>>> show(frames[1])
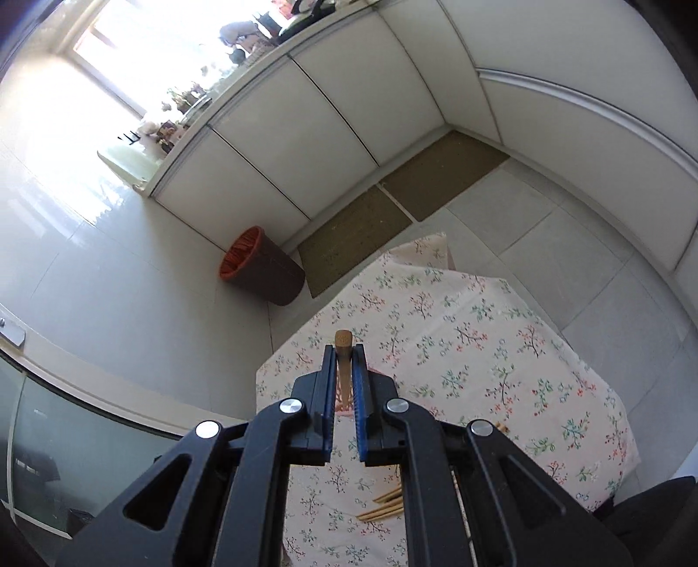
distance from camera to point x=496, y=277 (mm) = 683
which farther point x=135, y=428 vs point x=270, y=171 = point x=270, y=171
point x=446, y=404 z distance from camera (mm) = 372
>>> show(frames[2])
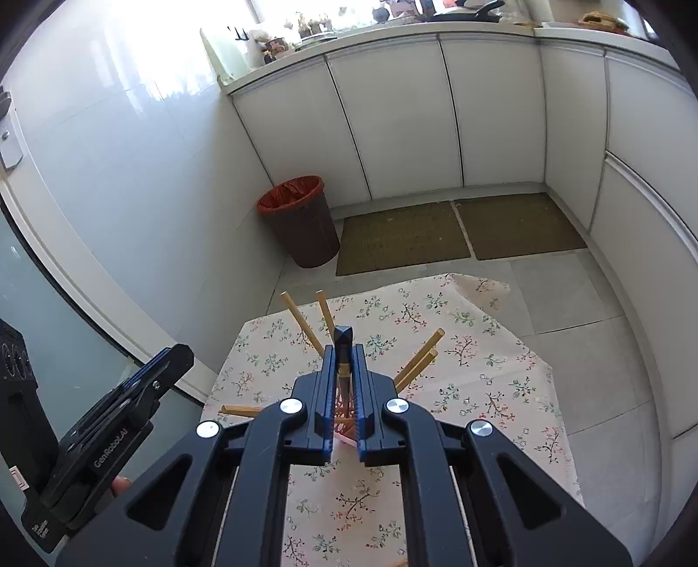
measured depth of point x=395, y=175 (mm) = 1023
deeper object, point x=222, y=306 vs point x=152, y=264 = point x=222, y=306
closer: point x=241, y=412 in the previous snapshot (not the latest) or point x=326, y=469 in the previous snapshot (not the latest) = point x=326, y=469 in the previous snapshot (not the latest)
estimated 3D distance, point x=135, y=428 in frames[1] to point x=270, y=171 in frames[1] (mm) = 1013
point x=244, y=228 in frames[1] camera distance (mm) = 1158
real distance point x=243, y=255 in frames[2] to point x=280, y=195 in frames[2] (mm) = 314
